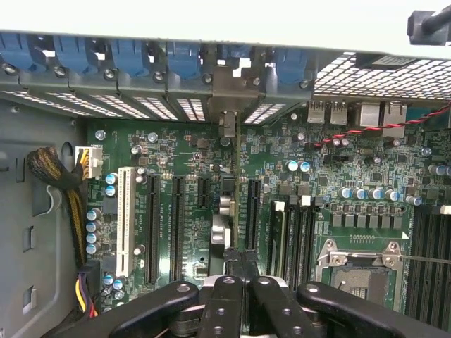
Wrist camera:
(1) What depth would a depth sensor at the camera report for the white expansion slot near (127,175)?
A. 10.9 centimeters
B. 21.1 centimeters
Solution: B. 21.1 centimeters
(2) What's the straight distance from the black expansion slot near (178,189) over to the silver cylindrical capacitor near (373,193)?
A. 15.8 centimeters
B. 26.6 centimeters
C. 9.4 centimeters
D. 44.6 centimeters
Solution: A. 15.8 centimeters
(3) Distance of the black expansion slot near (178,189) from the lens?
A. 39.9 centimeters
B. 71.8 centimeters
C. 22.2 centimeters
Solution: C. 22.2 centimeters
